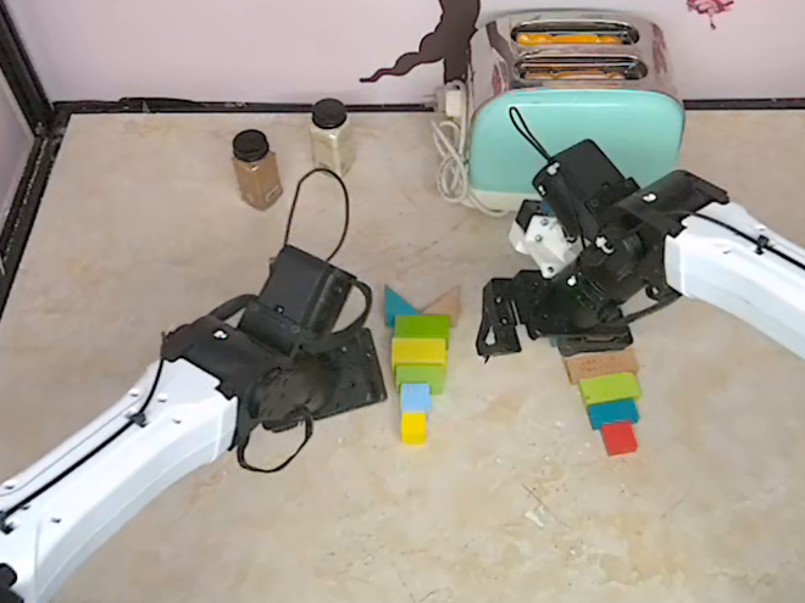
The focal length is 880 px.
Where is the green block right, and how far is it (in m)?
(593, 387), 0.960 m
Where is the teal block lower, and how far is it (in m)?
(603, 413), 0.943 m
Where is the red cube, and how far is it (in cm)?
(620, 439), 92.7 cm
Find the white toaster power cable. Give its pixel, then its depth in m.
(454, 171), 1.081 m
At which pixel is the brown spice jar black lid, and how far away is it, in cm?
(261, 189), 109.6 cm
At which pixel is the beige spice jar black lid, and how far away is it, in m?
(332, 128), 1.096 m
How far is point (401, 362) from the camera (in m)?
0.970
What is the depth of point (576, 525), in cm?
87.4
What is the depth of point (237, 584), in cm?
83.9
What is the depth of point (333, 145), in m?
1.112
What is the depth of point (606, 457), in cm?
91.7
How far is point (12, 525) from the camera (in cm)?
45.3
